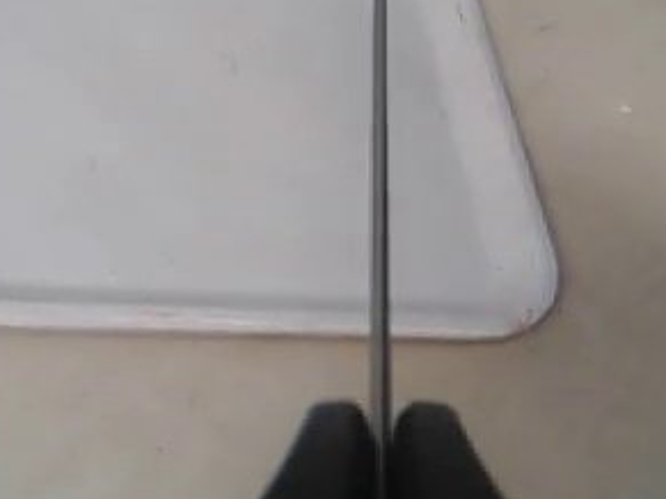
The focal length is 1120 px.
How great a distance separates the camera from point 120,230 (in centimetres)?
31.3

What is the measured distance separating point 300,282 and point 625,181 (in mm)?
135

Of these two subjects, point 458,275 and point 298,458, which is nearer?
point 298,458

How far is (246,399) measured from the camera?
0.296 m

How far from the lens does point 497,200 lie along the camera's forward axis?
1.180 feet

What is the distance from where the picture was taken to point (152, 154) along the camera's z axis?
0.331 m

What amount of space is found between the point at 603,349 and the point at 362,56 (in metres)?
0.128

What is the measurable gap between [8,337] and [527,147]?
18.6 centimetres

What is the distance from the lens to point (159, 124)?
33.9 centimetres

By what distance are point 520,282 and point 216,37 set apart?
0.416ft

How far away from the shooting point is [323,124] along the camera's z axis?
360 mm

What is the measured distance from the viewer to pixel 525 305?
333 millimetres

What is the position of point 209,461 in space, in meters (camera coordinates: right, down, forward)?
(-0.030, 0.052, 0.283)

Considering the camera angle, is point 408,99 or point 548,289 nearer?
point 548,289

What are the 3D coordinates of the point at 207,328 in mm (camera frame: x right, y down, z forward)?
(-33, 20, 296)

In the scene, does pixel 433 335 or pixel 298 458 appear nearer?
pixel 298 458

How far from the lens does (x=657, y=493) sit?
31.8 cm
